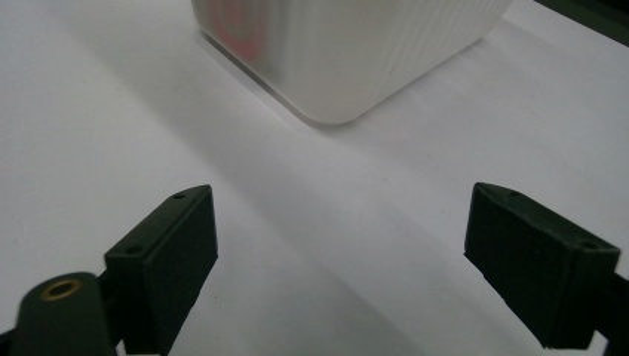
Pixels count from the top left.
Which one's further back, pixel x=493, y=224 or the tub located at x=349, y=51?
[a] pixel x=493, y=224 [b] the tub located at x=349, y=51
b
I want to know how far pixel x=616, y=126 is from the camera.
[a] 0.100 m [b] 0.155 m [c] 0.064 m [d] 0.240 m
d
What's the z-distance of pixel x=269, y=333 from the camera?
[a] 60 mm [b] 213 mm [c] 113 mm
c
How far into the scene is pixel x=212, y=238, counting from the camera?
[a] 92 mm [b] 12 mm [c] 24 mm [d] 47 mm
a
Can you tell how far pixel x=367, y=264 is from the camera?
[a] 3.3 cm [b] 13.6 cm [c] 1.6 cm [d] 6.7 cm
b
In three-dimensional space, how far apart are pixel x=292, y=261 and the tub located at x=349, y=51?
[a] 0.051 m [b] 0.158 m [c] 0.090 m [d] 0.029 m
c
